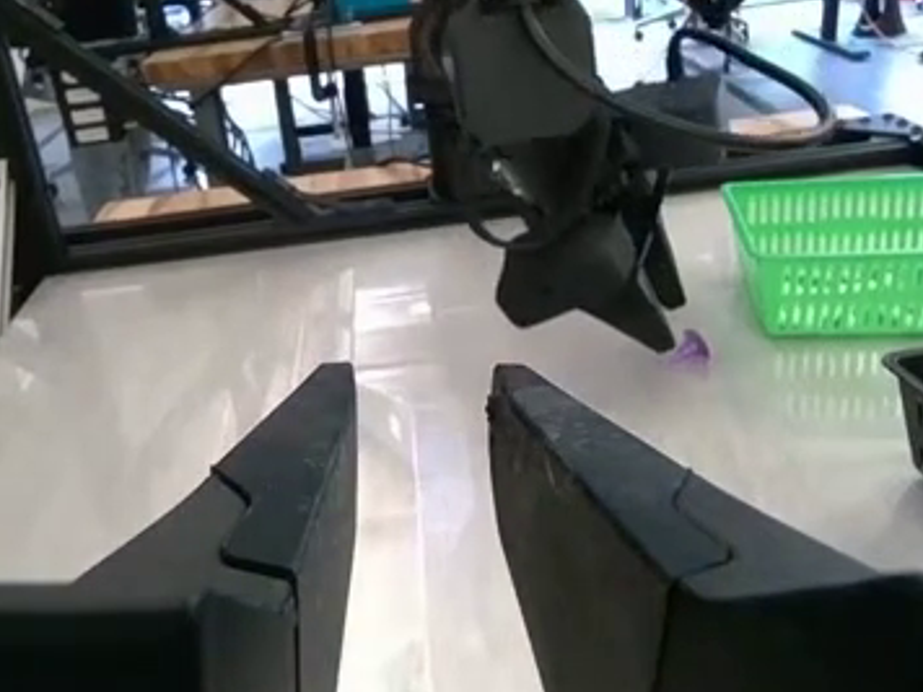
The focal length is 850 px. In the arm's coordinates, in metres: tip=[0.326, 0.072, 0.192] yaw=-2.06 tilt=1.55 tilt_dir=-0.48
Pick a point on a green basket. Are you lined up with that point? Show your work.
Green basket: at (864, 263)
Spot straight below the gripper: below the image
Gap right in the image: about 0.233 m
Gap up in the image: about 0.312 m
Image right, in the arm's axes = (cos(yaw), sin(yaw)) = (cos(-2.06), sin(-2.06)) = (-0.470, -0.883)
Image up, in the arm's axes = (-sin(yaw), cos(yaw)) = (0.883, -0.470)
Move = gap right * image right + gap up * image up = 0.233 * (-0.470, -0.883) + 0.312 * (0.883, -0.470) = (0.166, -0.352) m
New position = tip + move = (0.326, 0.072) + (0.166, -0.352) = (0.492, -0.280) m
Distance to move = sqrt(0.166^2 + (-0.352)^2) = 0.389 m
Lined up (within 0.02 m)? 0.389 >= 0.02, so no
